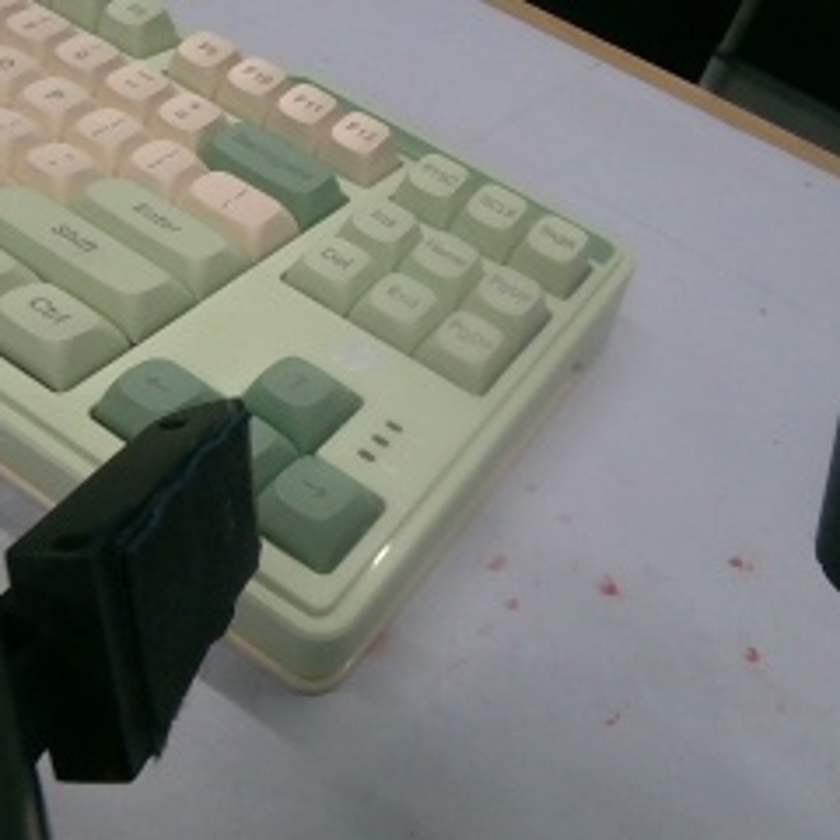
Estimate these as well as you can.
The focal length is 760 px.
Prompt: Which side edge of the image is the Ctrl key near 50,334 close to, left or right?
[1] left
[2] right
Response: [1]

Prompt: Would a gripper starting at the right edge of the image have less or more risk of hitting the Ctrl key near 50,334 than one at the left edge?
[1] more
[2] less
Response: [2]

